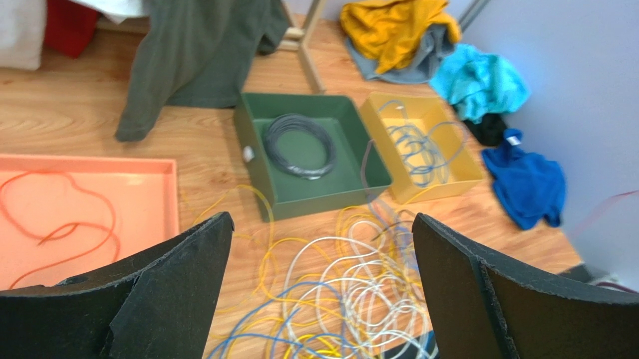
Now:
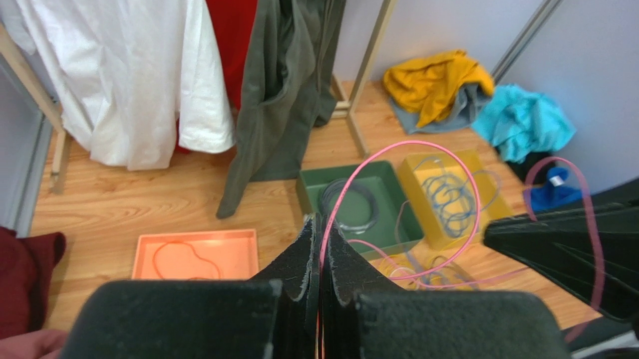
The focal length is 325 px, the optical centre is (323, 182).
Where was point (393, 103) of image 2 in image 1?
[350, 45]
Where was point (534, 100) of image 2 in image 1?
[494, 58]
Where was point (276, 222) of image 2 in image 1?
[205, 157]
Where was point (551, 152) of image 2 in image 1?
[506, 114]
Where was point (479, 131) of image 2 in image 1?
[437, 88]
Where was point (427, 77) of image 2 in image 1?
[390, 16]
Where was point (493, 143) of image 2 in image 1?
[451, 101]
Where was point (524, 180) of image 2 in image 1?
[481, 141]
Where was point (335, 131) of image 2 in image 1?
[283, 64]
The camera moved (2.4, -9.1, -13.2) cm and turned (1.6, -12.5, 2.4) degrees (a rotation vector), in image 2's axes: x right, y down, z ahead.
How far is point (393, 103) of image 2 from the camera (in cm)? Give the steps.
Same point in image 1: (350, 45)
Lens distortion: small
Without the rotation = (350, 45) rotated by (-1.6, 12.5, -2.4) degrees = (417, 48)
Disparity in y = 48 - 103 = -55 px
Pixels from centre = 48 - 182 = -134 px
Depth = (focal length * move down - pixels from centre * move ahead) / disparity = (325 * (-9.1) - (-134) * (-13.2)) / (-55) = (-2957.5 - 1768.8) / (-55) = -4726.3 / (-55) = 85.9 cm
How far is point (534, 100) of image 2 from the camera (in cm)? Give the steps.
Same point in image 1: (494, 58)
Lens distortion: small
Without the rotation = (494, 58) rotated by (-1.6, 12.5, -2.4) degrees = (589, 40)
Disparity in y = 40 - 100 = -60 px
Pixels from centre = 40 - 182 = -142 px
Depth = (focal length * move down - pixels from centre * move ahead) / disparity = (325 * (-9.1) - (-142) * (-13.2)) / (-60) = (-2957.5 - 1874.4) / (-60) = -4831.9 / (-60) = 80.5 cm
